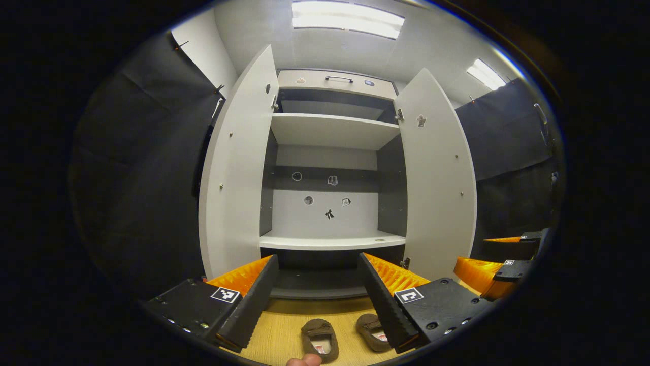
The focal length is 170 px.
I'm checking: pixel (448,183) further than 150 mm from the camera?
yep

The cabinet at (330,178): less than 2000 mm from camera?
yep

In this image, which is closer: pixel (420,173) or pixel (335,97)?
pixel (420,173)

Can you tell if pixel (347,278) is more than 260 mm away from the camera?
yep

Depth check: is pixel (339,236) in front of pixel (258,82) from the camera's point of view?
nope

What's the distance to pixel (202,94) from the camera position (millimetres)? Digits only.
739

